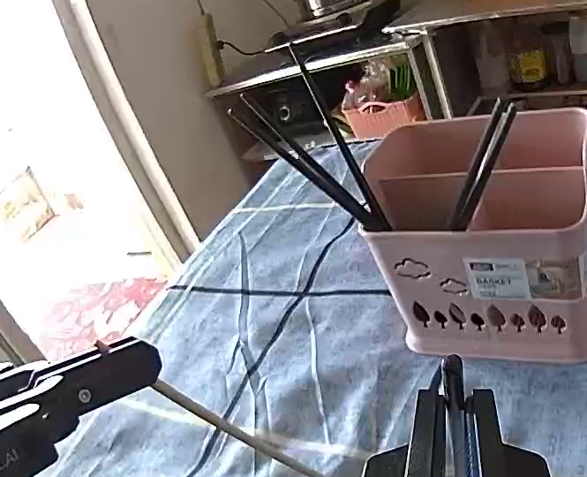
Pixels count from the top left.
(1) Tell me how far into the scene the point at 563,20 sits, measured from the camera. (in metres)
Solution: Approximately 1.364 metres.
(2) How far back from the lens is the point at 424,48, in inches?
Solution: Approximately 51.4 inches.
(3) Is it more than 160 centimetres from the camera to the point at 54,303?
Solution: Yes.
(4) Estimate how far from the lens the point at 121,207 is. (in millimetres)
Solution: Approximately 1806 millimetres.
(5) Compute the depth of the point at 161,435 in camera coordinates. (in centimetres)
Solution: Approximately 44.0 centimetres.
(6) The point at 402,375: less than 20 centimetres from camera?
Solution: No.
